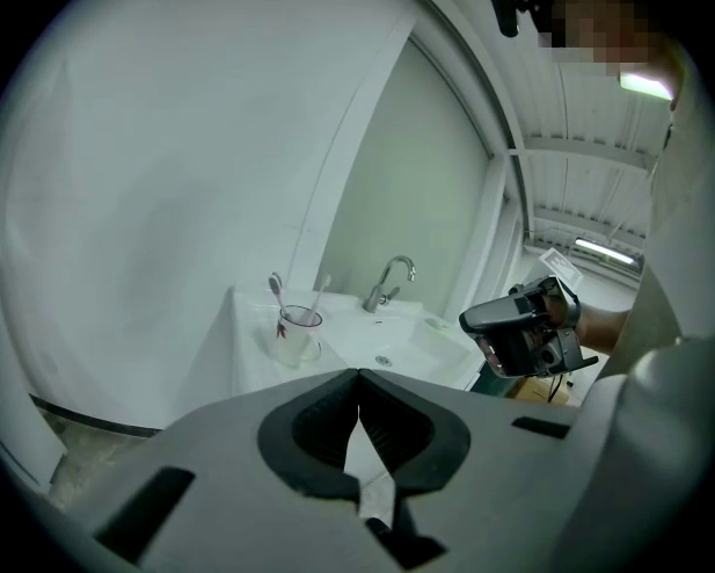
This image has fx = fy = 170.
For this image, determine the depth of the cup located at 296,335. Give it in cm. 27.1 centimetres
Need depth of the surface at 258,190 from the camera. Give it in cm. 40.1 centimetres
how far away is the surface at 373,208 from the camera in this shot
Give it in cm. 80.5 centimetres
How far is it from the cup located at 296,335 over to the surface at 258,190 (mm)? 400 millimetres
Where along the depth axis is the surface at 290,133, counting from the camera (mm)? 384 millimetres
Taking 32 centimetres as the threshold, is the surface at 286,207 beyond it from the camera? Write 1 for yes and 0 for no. 1
